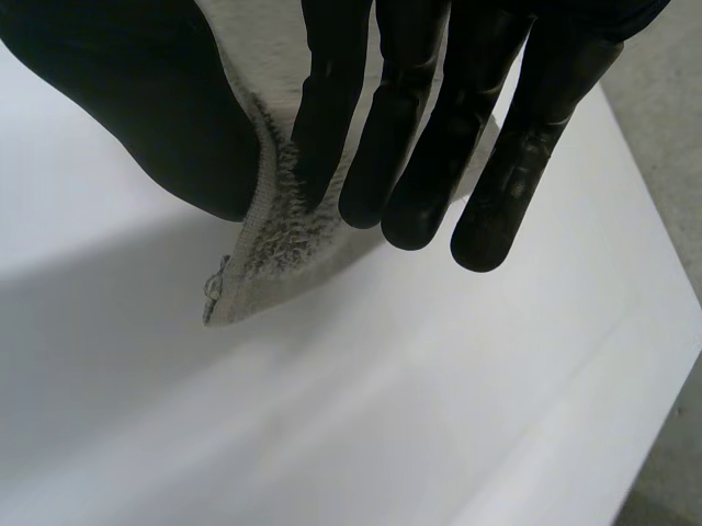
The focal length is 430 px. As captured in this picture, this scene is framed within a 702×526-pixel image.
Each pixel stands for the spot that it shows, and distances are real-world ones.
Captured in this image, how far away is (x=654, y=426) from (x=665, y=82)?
1.461 ft

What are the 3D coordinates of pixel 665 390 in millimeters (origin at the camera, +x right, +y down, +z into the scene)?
(379, 156, 509)

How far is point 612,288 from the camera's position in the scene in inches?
19.68

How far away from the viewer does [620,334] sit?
1.583 feet

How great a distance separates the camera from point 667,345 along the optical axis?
1.784 ft

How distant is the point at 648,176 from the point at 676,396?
30.9cm

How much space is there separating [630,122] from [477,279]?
1.462 feet

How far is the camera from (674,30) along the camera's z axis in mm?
552

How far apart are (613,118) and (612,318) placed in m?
0.323

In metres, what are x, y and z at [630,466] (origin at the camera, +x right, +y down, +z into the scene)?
(0.285, 0.209, 0.431)

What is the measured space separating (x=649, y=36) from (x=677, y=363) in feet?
1.415

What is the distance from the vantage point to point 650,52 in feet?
1.888

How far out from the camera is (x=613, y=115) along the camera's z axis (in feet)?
2.065

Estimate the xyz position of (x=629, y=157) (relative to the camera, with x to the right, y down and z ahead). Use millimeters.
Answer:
(411, -149, 624)

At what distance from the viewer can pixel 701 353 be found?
59.5 centimetres

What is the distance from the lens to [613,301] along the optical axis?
49.3cm

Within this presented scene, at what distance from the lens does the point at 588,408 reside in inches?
16.35

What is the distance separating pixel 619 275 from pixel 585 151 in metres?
0.169
